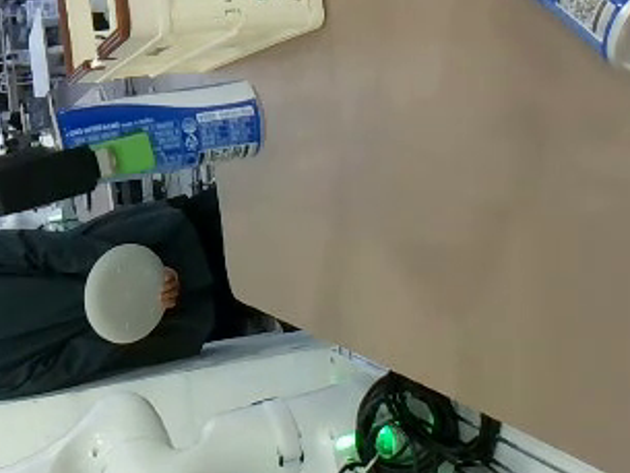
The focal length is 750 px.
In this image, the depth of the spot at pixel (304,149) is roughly 82.1 centimeters.
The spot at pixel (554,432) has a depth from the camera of 50.5 centimeters.
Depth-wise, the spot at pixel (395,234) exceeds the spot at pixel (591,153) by 23.0 centimeters.
